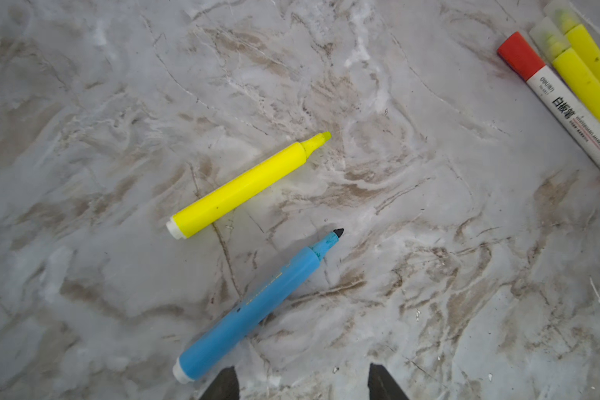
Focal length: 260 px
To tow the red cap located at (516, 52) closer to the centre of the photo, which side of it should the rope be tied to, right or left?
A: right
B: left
B
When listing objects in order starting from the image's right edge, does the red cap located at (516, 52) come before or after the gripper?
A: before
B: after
A
